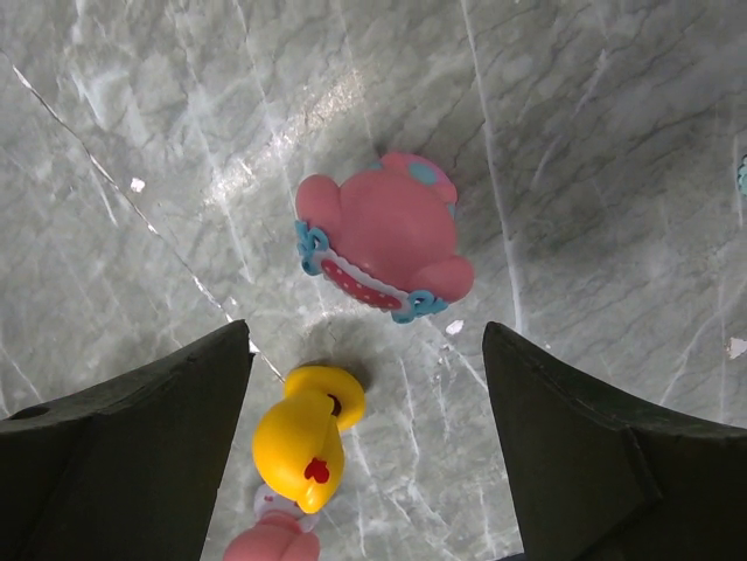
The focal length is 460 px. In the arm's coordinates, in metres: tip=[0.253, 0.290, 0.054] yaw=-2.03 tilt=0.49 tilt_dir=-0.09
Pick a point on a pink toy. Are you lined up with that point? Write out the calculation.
Pink toy: pixel (377, 233)
Spot straight below the gripper: (389, 282)
Gap right in the image ≈ 0.006 m (as if seen from straight overhead; perspective puts the point's pixel left of the landing spot)
Gap up in the image ≈ 0.039 m
Image right, in the arm's axes = (cos(yaw), sin(yaw)) = (cos(-2.03), sin(-2.03)) = (-0.443, -0.896)
Image up, in the arm's axes = (-sin(yaw), cos(yaw)) = (0.896, -0.443)
Move = gap right × image right + gap up × image up = 0.006 × (-0.443, -0.896) + 0.039 × (0.896, -0.443) = (0.032, -0.023) m
Goal = tip + move = (0.253, 0.290) + (0.032, -0.023) = (0.285, 0.267) m
Distance to move = √(0.032² + (-0.023)²) = 0.039 m
Lined up (within 0.02 m)? 0.039 ≥ 0.02, so no
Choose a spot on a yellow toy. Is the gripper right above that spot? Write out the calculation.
Yellow toy: pixel (297, 447)
Spot straight below the gripper: (389, 282)
Gap right in the image ≈ -0.025 m
Gap up in the image ≈ -0.045 m
Image right, in the arm's axes = (cos(yaw), sin(yaw)) = (cos(-2.03), sin(-2.03)) = (-0.443, -0.896)
Image up, in the arm's axes = (-sin(yaw), cos(yaw)) = (0.896, -0.443)
Move = gap right × image right + gap up × image up = -0.025 × (-0.443, -0.896) + (-0.045) × (0.896, -0.443) = (-0.029, 0.042) m
Goal = tip + move = (0.253, 0.290) + (-0.029, 0.042) = (0.224, 0.332) m
Distance to move = √((-0.029)² + 0.042²) = 0.051 m
Lined up (within 0.02 m)? 0.051 ≥ 0.02, so no
